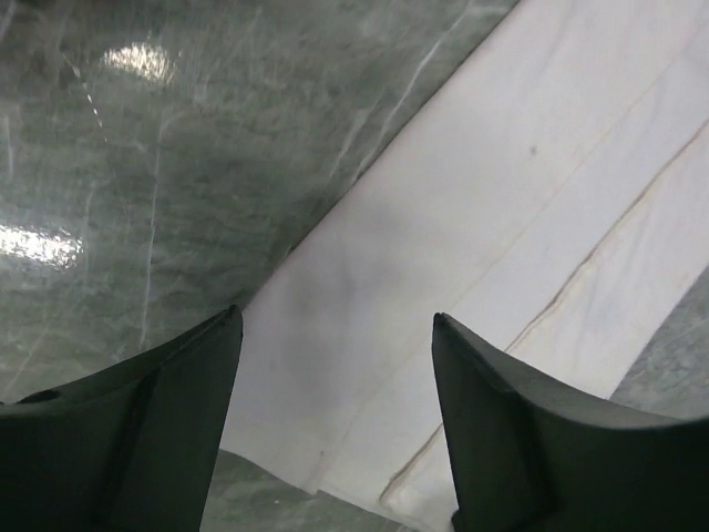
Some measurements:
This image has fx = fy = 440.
Say the depth of the cloth at 465,200. 9.2 in
How far apart are the surface at 151,432 and the cloth at 465,200 in real space, point to point? 7.6 in
I want to know how far the surface at 255,375 is from the camera. 8.4 in
From the camera, how far is the surface at 545,511? 2.6 in
